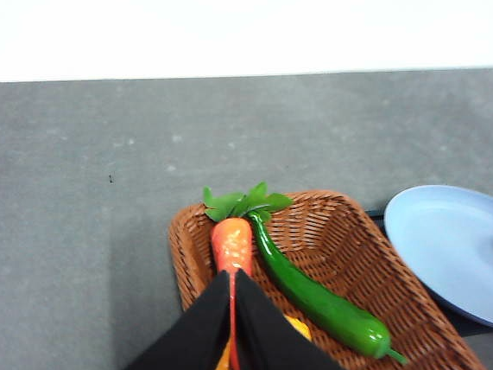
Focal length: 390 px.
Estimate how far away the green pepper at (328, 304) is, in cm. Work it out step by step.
Actual span ~ 14.5 cm
Opposite edges: (255, 239), (384, 355)
Span in the image = sqrt((384 - 255)**2 + (355 - 239)**2) = 173 px
Distance from the camera = focal length * actual span / span in the image = 390 * 14.5 / 173 = 32.7 cm
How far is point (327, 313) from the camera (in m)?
0.334
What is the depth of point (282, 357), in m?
0.076
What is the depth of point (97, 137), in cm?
57.1
